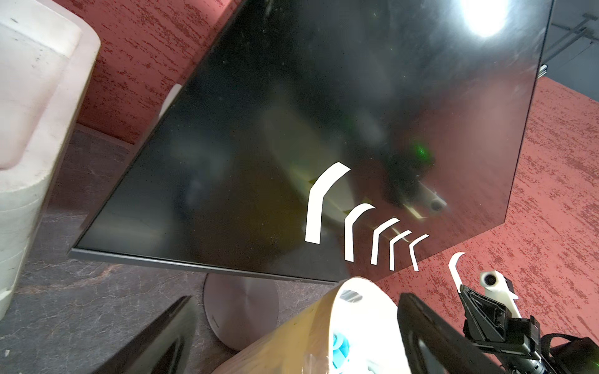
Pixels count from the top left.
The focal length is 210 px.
Prompt: Is it more than 20cm from the camera to the glossy black monitor at pixel [292, 97]? True or false?
Response: false

